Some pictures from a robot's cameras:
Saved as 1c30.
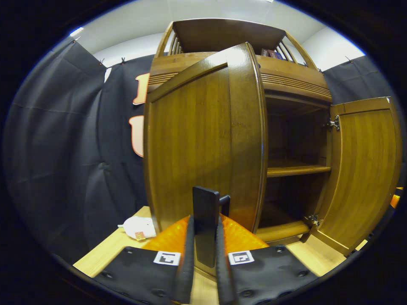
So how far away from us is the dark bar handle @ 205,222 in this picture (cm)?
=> 11.0 centimeters
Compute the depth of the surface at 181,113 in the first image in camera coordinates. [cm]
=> 20.8 centimeters
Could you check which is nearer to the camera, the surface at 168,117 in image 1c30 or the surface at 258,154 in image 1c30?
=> the surface at 258,154 in image 1c30
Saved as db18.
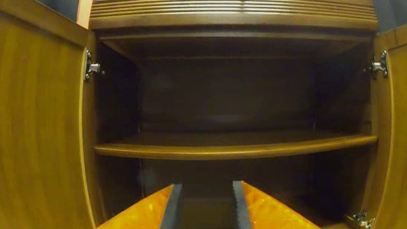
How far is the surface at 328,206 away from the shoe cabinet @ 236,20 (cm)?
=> 63.7 centimeters
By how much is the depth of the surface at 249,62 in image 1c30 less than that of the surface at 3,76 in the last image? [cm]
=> 8.0 centimeters
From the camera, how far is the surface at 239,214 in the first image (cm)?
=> 12.8 centimeters
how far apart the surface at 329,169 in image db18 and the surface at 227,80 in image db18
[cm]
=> 43.7 centimeters
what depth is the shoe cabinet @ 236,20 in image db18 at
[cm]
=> 37.6 centimeters
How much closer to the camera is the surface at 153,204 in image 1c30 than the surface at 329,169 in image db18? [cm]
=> 30.7 centimeters
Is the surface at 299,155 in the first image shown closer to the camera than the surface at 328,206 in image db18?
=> yes
